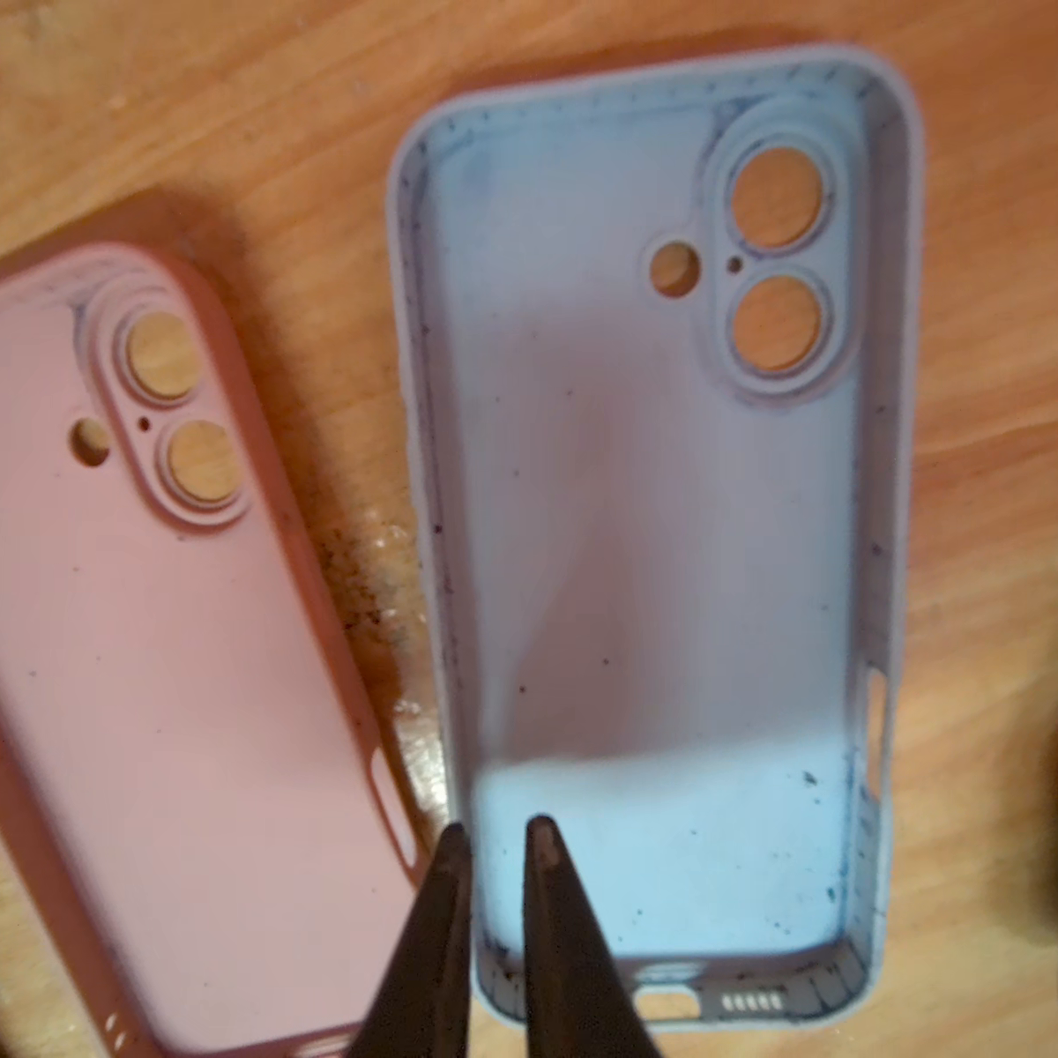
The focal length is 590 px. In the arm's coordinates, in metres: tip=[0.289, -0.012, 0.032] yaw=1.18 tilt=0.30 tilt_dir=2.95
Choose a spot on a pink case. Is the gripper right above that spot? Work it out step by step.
Pink case: pixel (116, 626)
Where the gripper would land: (498, 791)
Offset right in the image ≈ -0.069 m
Offset up in the image ≈ 0.029 m
Image right, in the arm's axes = (cos(yaw), sin(yaw)) = (cos(1.18), sin(1.18)) = (0.381, 0.925)
Image up, in the arm's axes = (-sin(yaw), cos(yaw)) = (-0.925, 0.381)
Move = offset right * image right + offset up * image up = -0.069 * (0.381, 0.925) + 0.029 * (-0.925, 0.381) = (-0.053, -0.053) m
Goal = tip + move = (0.289, -0.012) + (-0.053, -0.053) = (0.236, -0.065) m
Distance to move = sqrt((-0.053)^2 + (-0.053)^2) = 0.075 m
Lined up (within 0.02 m)? 0.075 >= 0.02, so no
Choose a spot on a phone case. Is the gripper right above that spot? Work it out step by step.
Phone case: pixel (663, 494)
Where the gripper would land: (498, 791)
Offset right in the image ≈ 0.028 m
Offset up in the image ≈ 0.053 m
Image right, in the arm's axes = (cos(yaw), sin(yaw)) = (cos(1.18), sin(1.18)) = (0.381, 0.925)
Image up, in the arm's axes = (-sin(yaw), cos(yaw)) = (-0.925, 0.381)
Move = offset right * image right + offset up * image up = 0.028 * (0.381, 0.925) + 0.053 * (-0.925, 0.381) = (-0.038, 0.046) m
Goal = tip + move = (0.289, -0.012) + (-0.038, 0.046) = (0.251, 0.034) m
Distance to move = sqrt((-0.038)^2 + 0.046^2) = 0.060 m
Lined up (within 0.02 m)? 0.060 >= 0.02, so no
